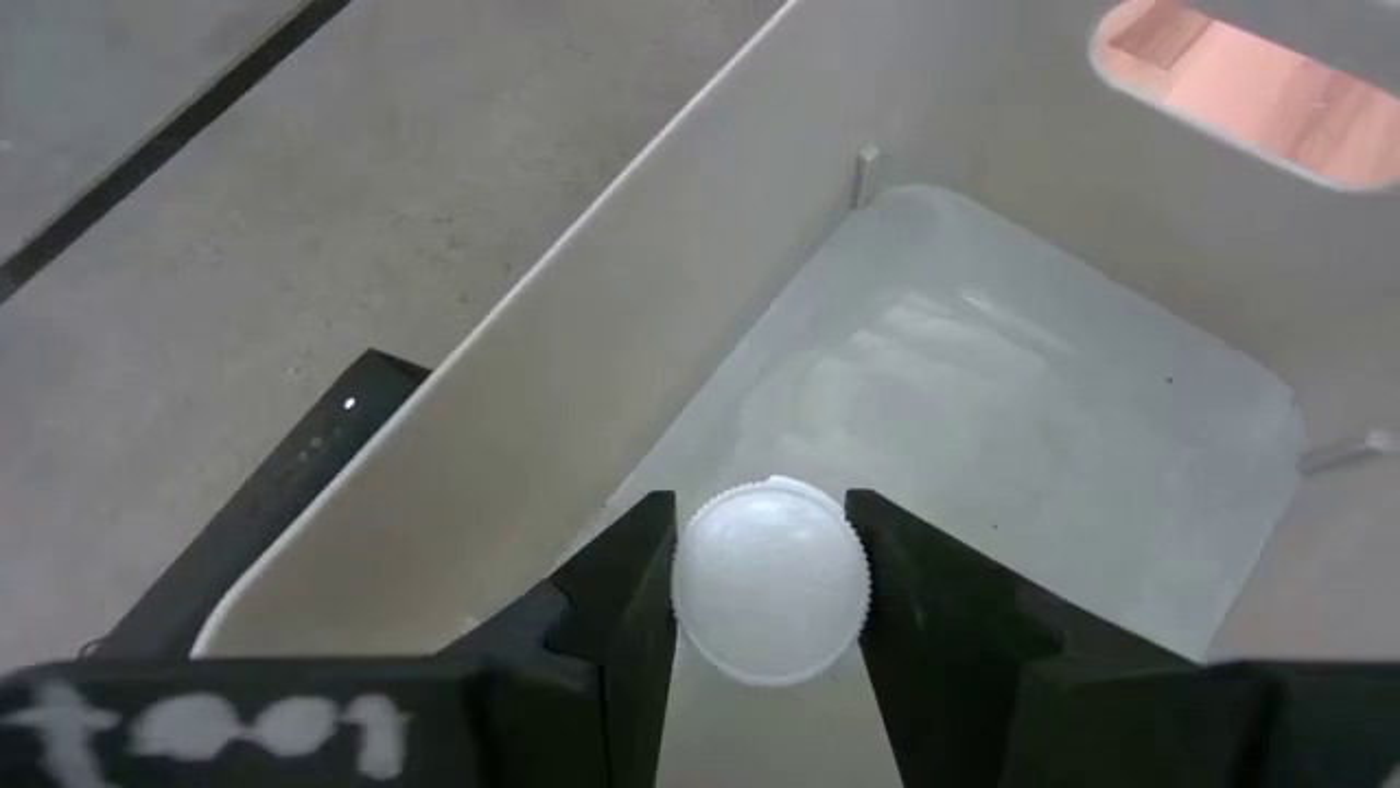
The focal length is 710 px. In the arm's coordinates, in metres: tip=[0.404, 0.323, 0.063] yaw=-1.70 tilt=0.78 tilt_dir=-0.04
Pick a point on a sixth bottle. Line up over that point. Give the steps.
Sixth bottle: at (773, 581)
Going straight down, the gripper lands at: (771, 524)
Gap right in the picture ≈ 0.001 m
Gap up in the picture ≈ -0.012 m
Picture right, in the arm's axes = (cos(yaw), sin(yaw)) = (cos(-1.70), sin(-1.70)) = (-0.129, -0.992)
Picture up, in the arm's axes = (-sin(yaw), cos(yaw)) = (0.992, -0.129)
Move = gap right * picture right + gap up * picture up = 0.001 * (-0.129, -0.992) + (-0.012) * (0.992, -0.129) = (-0.012, 0.001) m
Goal = tip + move = (0.404, 0.323) + (-0.012, 0.001) = (0.392, 0.324) m
Distance to move = sqrt((-0.012)^2 + 0.001^2) = 0.012 m
Lined up before moving (within 0.02 m)? 0.012 < 0.02, so yes
